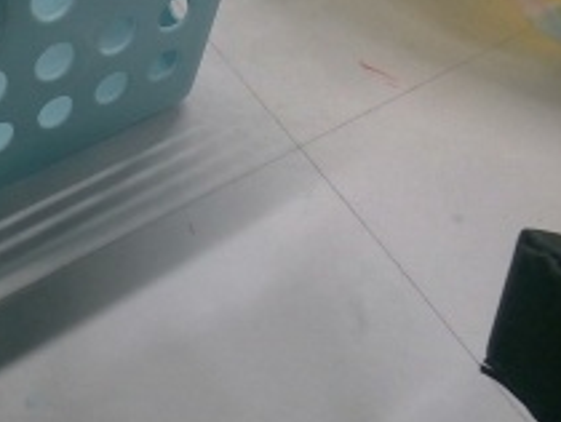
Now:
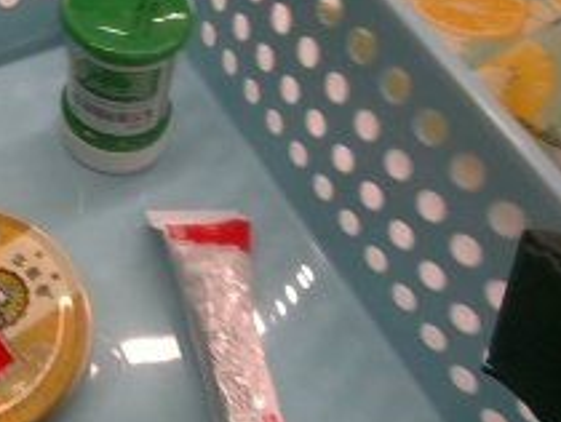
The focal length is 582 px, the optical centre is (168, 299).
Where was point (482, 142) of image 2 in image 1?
out of view
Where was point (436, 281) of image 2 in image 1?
out of view
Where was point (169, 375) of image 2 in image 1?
out of view
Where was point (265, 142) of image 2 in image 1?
out of view
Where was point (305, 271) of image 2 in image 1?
out of view
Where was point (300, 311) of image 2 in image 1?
out of view
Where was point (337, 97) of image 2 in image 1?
out of view
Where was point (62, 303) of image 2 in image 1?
out of view
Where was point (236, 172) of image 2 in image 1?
out of view
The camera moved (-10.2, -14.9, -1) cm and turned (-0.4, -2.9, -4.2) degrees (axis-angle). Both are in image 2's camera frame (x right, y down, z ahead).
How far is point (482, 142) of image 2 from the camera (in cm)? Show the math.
Match in image 1: out of view, so can't triangulate
Estimated depth ≈ 13.6 cm
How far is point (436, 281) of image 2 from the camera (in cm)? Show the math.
Match in image 1: out of view, so can't triangulate
Estimated depth ≈ 16.5 cm
